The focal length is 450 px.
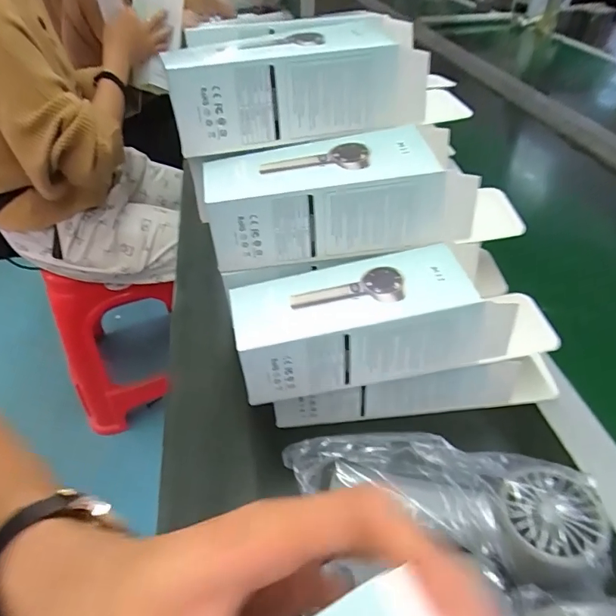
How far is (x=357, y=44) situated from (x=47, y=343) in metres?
1.936

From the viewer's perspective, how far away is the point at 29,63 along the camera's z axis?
0.653m

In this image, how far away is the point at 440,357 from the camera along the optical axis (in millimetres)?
316

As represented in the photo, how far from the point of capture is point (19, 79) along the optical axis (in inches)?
25.89

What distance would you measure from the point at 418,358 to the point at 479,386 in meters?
0.068

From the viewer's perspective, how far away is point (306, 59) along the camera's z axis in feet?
1.022

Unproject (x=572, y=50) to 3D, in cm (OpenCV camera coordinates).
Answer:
(92.3, -90.0, 156.6)

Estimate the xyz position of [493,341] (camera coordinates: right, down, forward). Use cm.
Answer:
(13.1, 2.4, 31.7)

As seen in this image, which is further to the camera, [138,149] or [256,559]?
[138,149]

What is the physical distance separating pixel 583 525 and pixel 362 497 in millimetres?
180

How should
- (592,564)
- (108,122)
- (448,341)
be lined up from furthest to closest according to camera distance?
1. (108,122)
2. (448,341)
3. (592,564)

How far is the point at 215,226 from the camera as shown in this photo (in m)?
0.301

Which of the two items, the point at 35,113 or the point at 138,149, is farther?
the point at 138,149

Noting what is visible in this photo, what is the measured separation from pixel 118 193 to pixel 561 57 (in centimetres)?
159.3

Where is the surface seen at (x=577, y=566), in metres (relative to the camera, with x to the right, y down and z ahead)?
(0.138, 0.133, 0.230)

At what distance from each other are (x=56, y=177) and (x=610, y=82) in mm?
1546

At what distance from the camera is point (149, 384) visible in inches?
44.59

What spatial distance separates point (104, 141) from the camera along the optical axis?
2.437 feet

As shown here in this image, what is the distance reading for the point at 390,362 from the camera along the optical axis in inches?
12.14

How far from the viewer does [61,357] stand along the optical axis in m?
1.855

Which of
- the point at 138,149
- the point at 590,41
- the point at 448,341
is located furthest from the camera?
the point at 590,41

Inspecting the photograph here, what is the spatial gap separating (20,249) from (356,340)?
86.0 centimetres

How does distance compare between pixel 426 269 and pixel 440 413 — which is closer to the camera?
pixel 426 269
